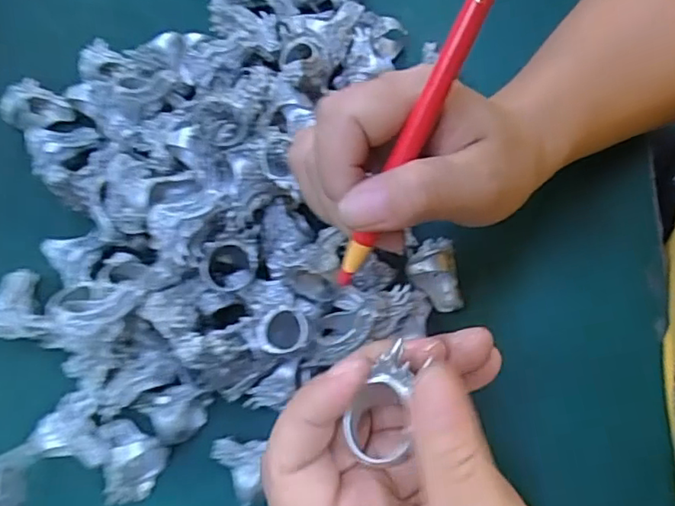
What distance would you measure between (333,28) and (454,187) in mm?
182

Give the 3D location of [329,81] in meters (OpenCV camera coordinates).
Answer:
(-0.003, -0.103, 0.347)

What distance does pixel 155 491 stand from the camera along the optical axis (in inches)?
12.70

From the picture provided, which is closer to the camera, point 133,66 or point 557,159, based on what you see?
point 557,159

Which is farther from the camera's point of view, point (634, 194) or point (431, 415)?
point (634, 194)

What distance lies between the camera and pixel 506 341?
0.32m

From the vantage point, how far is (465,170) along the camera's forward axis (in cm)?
20.1

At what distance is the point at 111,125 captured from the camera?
37.0cm

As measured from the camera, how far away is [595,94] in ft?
0.83

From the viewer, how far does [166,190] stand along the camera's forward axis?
318 millimetres

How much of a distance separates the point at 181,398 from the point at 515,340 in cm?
17.6

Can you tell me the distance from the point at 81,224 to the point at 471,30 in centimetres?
26.2

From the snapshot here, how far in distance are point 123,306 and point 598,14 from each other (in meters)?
0.28

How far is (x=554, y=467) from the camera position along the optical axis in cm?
30.2

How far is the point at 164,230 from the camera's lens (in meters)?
0.29

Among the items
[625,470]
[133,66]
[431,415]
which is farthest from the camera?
[133,66]

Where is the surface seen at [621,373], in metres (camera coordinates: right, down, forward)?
(0.156, 0.066, 0.305)

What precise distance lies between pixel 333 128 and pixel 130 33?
0.27 m

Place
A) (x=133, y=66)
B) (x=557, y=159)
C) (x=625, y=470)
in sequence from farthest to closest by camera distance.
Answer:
(x=133, y=66)
(x=625, y=470)
(x=557, y=159)

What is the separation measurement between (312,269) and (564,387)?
153 millimetres

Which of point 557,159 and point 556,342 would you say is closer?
point 557,159

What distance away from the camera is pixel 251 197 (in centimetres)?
29.3

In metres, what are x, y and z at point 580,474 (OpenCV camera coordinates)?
(0.128, 0.115, 0.299)
